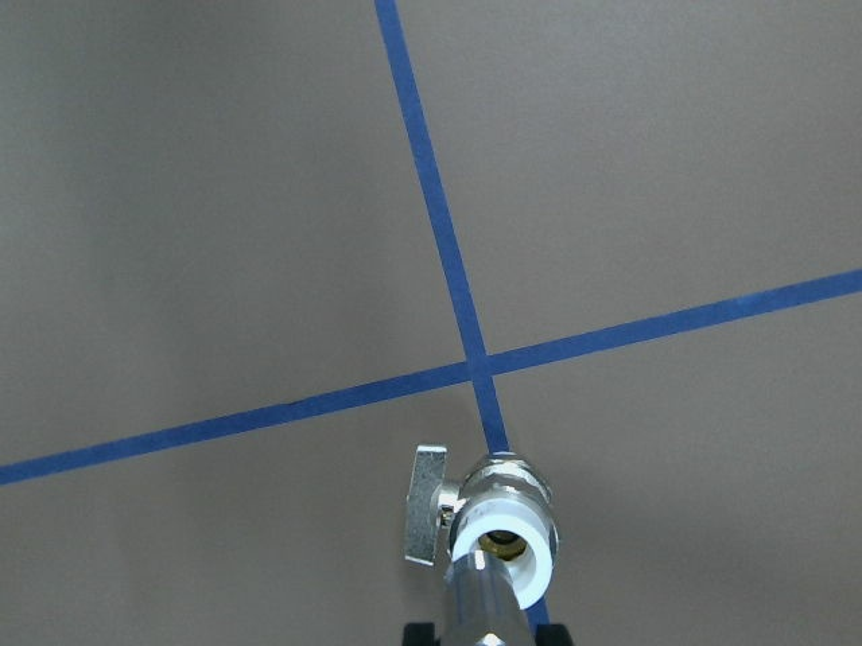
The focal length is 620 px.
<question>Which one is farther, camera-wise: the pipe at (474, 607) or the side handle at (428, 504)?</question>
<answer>The side handle.</answer>
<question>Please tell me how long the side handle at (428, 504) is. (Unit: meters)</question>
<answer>0.05 m.</answer>
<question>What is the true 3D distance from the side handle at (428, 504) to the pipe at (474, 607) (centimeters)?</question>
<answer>10 cm.</answer>
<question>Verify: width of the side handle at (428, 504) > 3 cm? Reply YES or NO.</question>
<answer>NO.</answer>
